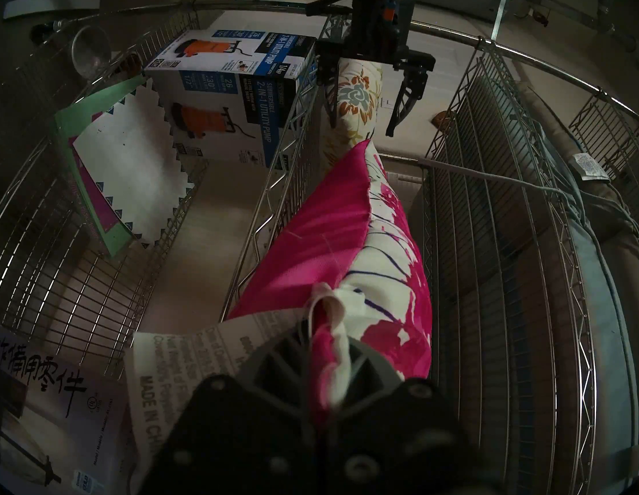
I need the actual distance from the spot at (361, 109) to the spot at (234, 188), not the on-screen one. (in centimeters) Roughly 59.3 centimeters in a straight line.
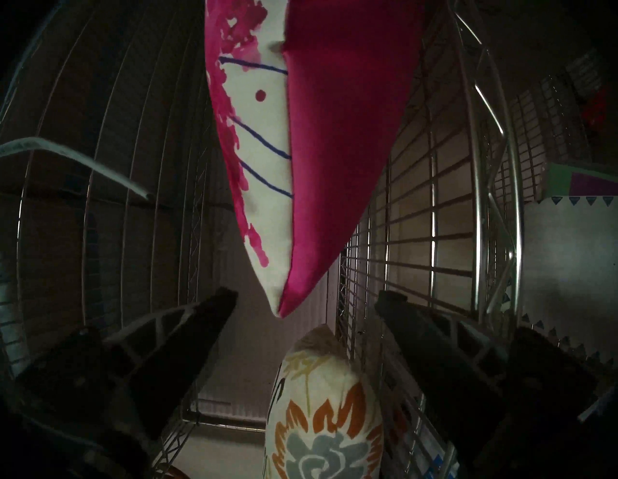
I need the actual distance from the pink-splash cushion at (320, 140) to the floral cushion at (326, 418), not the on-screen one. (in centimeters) Roughly 16.2 centimeters in a straight line.
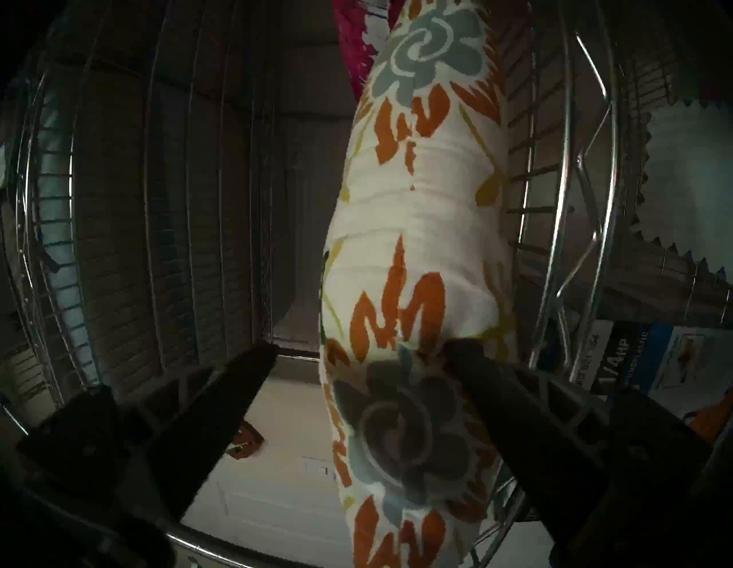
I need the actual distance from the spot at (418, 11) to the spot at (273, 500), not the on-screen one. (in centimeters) Roughly 122.6 centimeters in a straight line.
